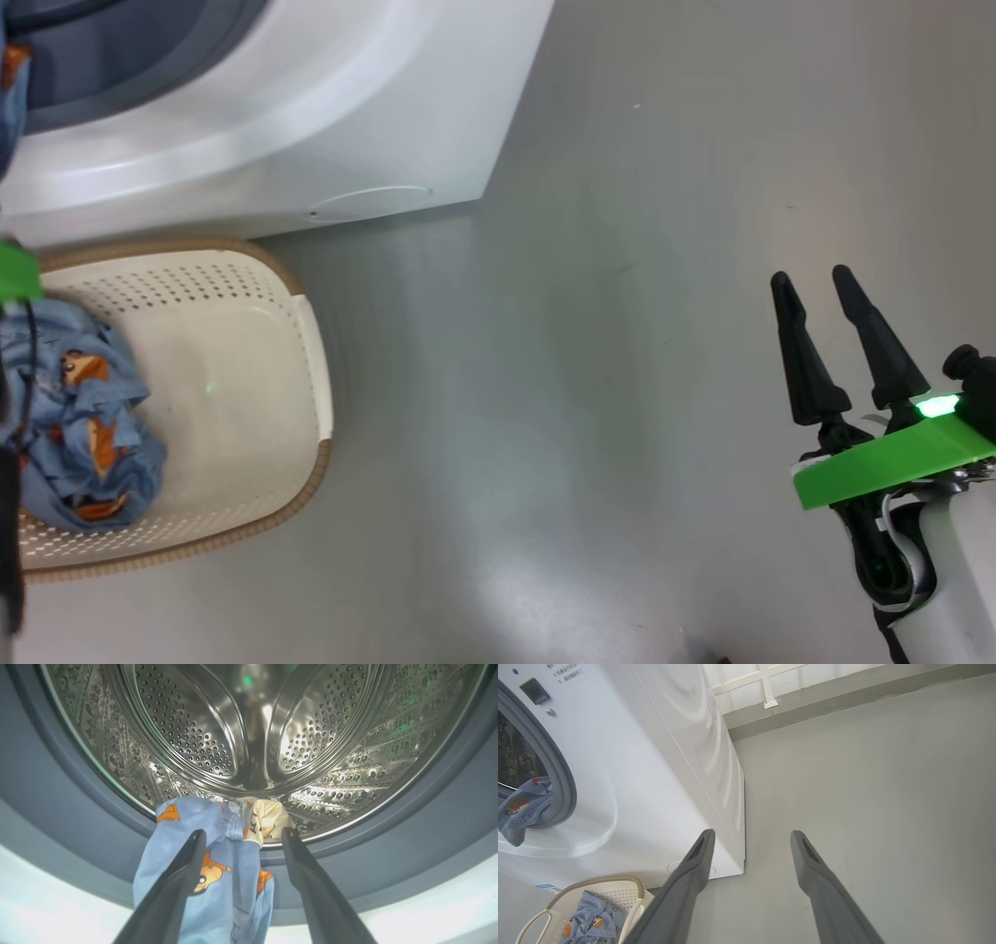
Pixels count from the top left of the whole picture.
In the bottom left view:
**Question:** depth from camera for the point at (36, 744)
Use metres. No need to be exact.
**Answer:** Around 0.13 metres.

